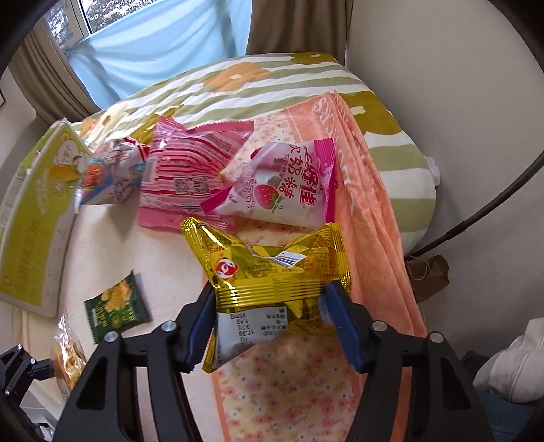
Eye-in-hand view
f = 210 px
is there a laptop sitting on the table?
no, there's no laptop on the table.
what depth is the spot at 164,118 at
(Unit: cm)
18.0 cm.
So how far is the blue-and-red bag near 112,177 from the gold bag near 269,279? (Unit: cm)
Roughly 19.6 cm in a straight line.
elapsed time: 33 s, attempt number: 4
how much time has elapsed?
33 seconds
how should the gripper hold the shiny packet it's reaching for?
gently, without crushing it
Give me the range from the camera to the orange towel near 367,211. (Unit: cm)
13.1 cm.
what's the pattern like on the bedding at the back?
it has wavy stripes in green and cream with some orange patches.
